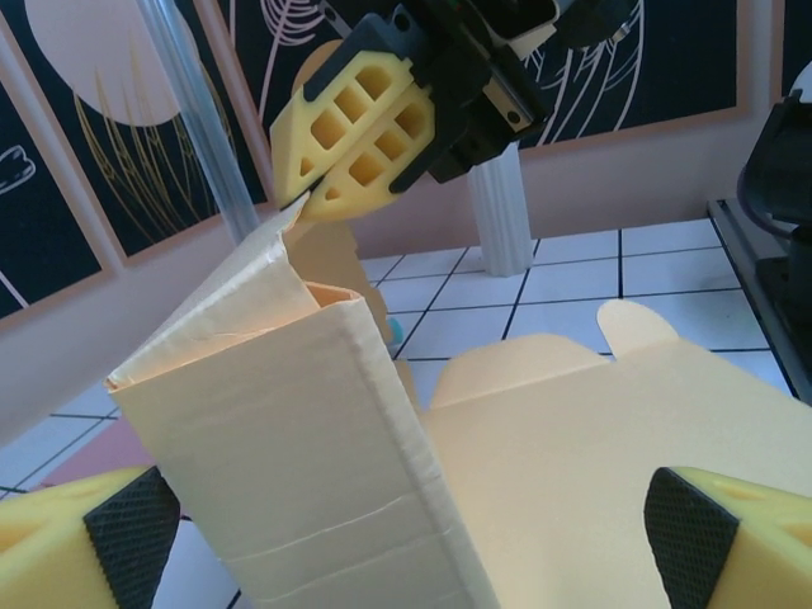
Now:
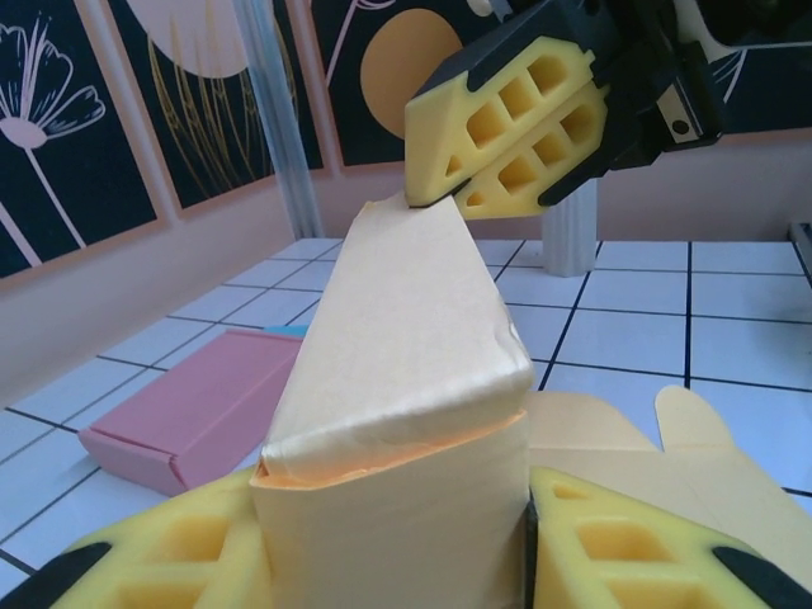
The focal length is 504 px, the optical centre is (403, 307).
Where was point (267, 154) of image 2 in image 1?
[209, 193]
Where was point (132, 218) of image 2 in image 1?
[75, 272]
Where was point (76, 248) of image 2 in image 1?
[19, 308]
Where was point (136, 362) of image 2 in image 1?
[92, 415]
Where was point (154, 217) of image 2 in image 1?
[98, 269]
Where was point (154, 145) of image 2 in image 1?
[91, 197]
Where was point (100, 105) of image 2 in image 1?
[30, 164]
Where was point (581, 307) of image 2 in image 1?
[523, 303]
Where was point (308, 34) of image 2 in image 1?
[236, 74]
